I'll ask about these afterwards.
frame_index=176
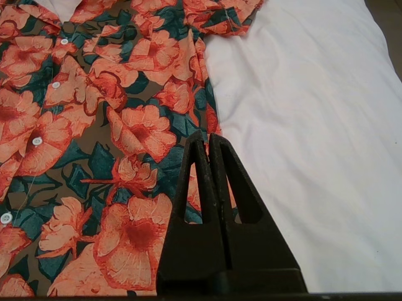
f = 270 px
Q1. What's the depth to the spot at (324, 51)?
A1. 431 mm

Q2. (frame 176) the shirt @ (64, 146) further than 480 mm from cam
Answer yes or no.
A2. No

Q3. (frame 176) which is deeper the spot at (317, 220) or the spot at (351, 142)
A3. The spot at (351, 142)

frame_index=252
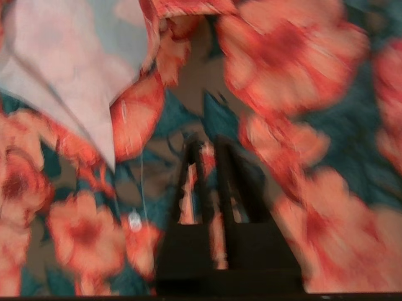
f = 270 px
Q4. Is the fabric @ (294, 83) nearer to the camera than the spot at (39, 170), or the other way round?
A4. The fabric @ (294, 83)

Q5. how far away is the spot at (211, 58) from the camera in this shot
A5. 217 mm

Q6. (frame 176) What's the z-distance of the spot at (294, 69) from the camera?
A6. 408 mm

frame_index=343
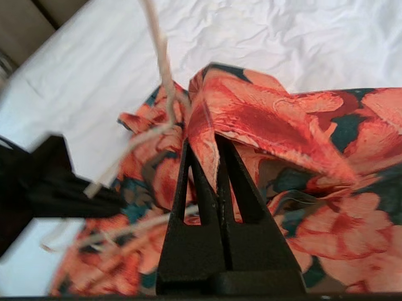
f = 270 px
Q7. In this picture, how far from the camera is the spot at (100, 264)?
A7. 436 mm

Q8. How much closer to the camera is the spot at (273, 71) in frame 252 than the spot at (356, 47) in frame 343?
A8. 368 mm

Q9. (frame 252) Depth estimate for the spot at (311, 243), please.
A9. 221 mm

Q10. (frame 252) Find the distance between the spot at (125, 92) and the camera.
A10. 242 mm

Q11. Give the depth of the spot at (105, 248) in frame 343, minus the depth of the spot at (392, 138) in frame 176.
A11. 99 mm

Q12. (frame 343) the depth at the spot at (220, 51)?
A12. 604 mm

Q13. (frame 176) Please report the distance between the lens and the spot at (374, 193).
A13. 306 mm

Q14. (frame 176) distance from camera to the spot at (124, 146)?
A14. 329 mm

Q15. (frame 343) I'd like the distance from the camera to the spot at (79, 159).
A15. 522 mm

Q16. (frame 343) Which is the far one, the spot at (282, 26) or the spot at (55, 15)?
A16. The spot at (55, 15)

